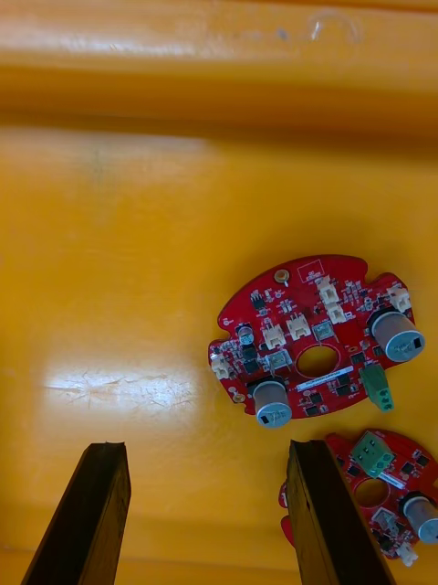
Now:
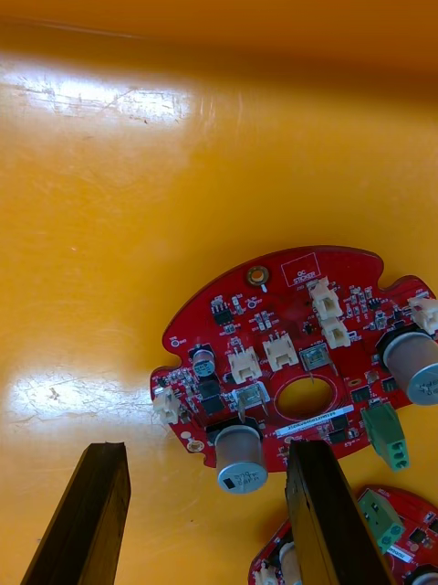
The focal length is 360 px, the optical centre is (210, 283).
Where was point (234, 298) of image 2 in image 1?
[266, 291]
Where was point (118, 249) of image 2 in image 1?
[184, 260]
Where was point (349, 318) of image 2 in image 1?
[346, 303]
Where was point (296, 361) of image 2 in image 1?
[309, 333]
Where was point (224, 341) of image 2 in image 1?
[259, 320]
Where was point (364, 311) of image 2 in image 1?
[356, 297]
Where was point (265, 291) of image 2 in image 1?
[286, 286]
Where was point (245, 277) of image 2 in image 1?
[273, 277]
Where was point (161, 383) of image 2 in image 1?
[216, 351]
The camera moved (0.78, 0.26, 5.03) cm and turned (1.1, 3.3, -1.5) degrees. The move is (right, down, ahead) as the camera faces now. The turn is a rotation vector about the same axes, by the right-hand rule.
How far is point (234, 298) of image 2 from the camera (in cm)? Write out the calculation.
Same point in image 1: (266, 291)
Lens distortion: small
With the camera's turn undone = (266, 291) rotated by (-1.1, -3.3, 1.5) degrees = (245, 299)
Disparity in x = 245 − 234 = 11 px
Pixels from centre = 245 − 210 = 35 px
Depth = (focal length × move right − pixels from centre × move ahead) ÷ disparity = (360 × 0.78 − 35 × 5.03) ÷ 11 = (280.8 − 176.05) ÷ 11 = 104.75 ÷ 11 = 9.5 cm
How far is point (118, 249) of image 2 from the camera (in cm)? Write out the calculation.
Same point in image 1: (184, 260)
Lens distortion: small
With the camera's turn undone = (184, 260) rotated by (-1.1, -3.3, 1.5) degrees = (164, 266)
Disparity in x = 164 − 118 = 46 px
Pixels from centre = 164 − 210 = -46 px
Depth = (focal length × move right − pixels from centre × move ahead) ÷ disparity = (360 × 0.78 − (-46) × 5.03) ÷ 46 = (280.8 − (-231.38)) ÷ 46 = 512.18 ÷ 46 = 11.1 cm
